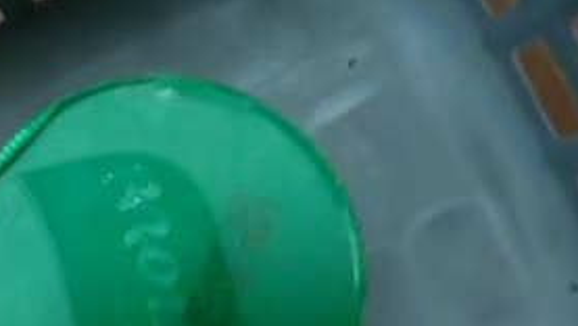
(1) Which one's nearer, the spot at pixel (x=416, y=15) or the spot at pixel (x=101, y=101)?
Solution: spot at pixel (x=101, y=101)
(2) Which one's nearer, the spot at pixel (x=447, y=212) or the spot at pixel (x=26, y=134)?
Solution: spot at pixel (x=26, y=134)
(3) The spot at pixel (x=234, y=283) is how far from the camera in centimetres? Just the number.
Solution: 10.4
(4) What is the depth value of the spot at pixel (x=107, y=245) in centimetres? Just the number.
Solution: 10.2
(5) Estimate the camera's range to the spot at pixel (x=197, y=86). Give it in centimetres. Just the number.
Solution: 10.7
